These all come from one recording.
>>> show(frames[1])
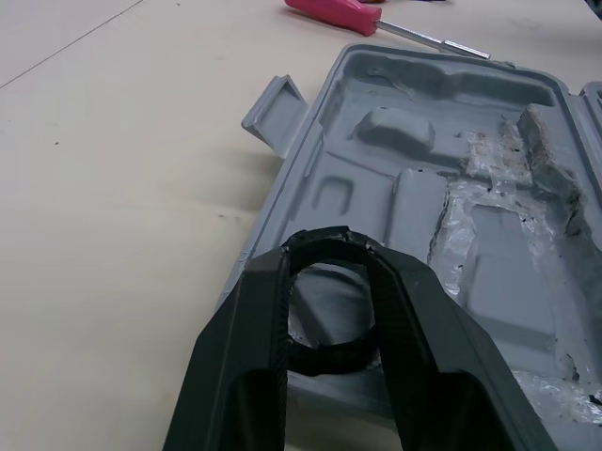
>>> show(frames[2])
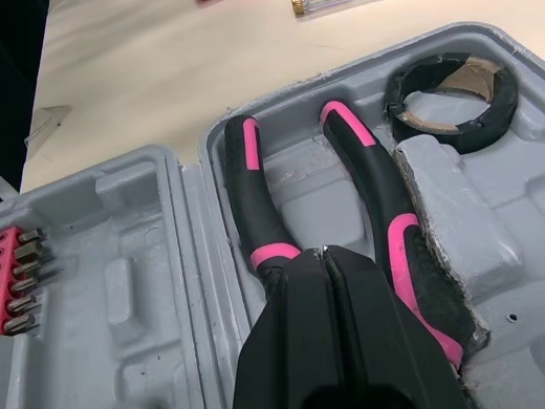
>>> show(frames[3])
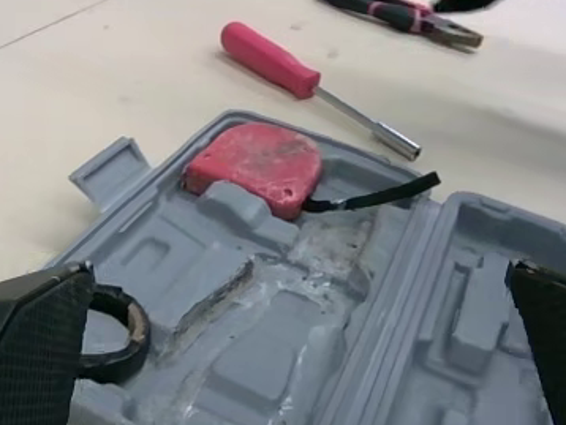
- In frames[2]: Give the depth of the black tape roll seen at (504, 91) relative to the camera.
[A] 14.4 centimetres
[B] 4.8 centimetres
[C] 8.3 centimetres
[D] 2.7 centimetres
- A
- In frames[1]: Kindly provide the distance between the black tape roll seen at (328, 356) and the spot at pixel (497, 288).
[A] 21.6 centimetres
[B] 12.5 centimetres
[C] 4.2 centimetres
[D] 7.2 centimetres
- D
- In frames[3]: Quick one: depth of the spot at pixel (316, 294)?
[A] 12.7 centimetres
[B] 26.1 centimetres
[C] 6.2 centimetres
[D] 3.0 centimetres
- B
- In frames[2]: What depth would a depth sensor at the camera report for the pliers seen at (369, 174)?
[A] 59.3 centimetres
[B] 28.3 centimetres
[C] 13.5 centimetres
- C
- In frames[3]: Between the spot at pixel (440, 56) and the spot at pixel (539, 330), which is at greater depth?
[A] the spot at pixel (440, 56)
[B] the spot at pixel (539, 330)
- A
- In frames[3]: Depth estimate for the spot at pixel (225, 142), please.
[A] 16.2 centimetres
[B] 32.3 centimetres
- B
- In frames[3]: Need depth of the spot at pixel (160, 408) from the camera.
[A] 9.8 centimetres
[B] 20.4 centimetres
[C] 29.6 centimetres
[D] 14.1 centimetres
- B
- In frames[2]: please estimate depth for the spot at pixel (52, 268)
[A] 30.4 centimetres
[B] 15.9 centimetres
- B
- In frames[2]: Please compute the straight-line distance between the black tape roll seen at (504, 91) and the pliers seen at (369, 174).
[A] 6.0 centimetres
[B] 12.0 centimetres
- A
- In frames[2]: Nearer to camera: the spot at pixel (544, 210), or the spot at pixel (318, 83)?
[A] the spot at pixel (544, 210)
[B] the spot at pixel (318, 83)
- A
